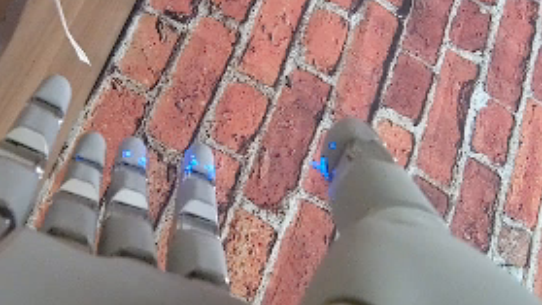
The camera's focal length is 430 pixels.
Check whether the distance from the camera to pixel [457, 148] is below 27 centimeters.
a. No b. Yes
a. No
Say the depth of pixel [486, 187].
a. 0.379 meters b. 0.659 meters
b. 0.659 meters
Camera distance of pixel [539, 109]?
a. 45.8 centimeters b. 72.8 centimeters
b. 72.8 centimeters
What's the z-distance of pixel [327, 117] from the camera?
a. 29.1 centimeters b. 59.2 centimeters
b. 59.2 centimeters
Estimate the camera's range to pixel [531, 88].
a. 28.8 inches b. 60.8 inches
a. 28.8 inches
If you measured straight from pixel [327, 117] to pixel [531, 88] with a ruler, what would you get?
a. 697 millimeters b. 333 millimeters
b. 333 millimeters
